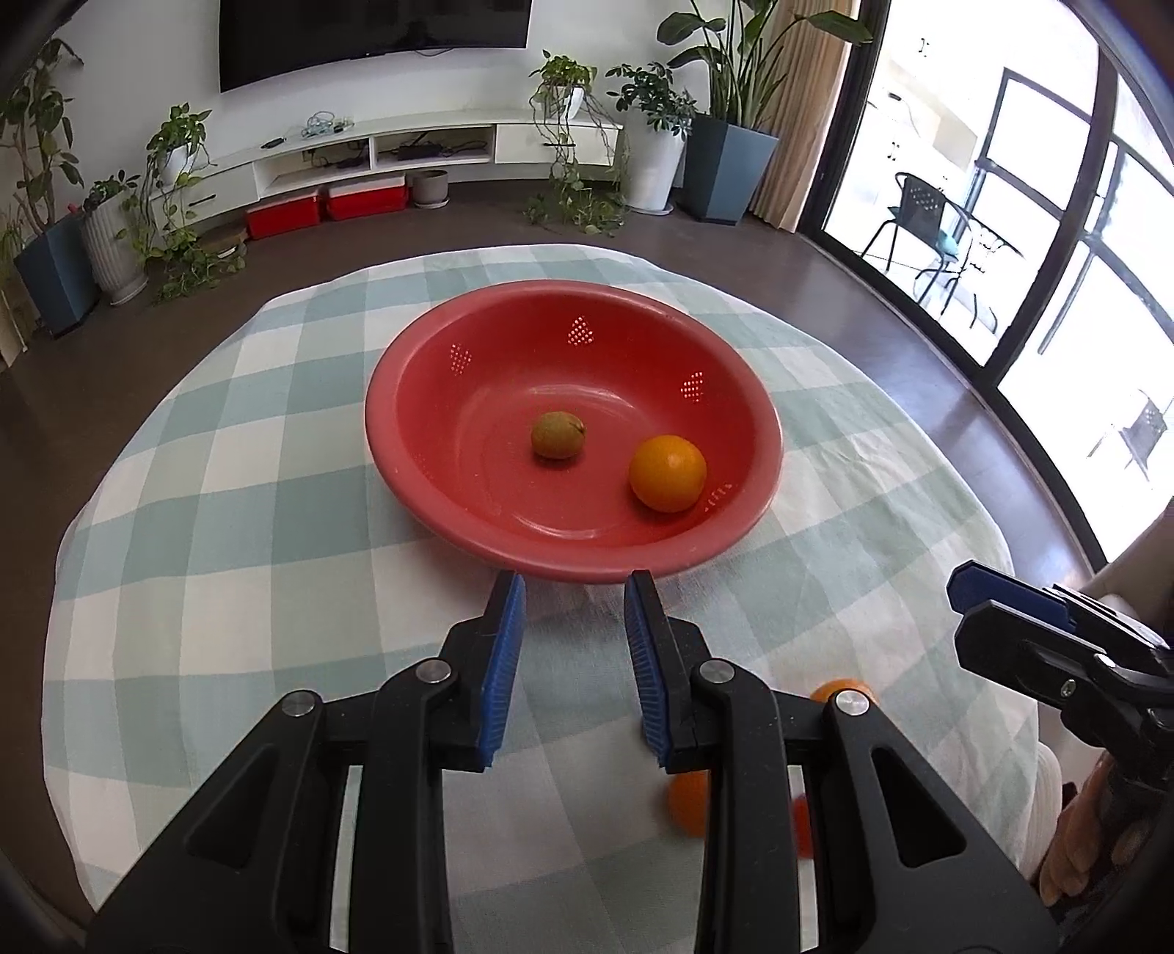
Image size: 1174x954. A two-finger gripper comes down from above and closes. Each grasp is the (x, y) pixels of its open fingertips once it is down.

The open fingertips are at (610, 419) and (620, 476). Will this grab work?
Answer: No

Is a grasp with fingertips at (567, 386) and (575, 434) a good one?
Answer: No

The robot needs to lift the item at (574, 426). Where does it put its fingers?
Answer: [[506, 416], [613, 467]]

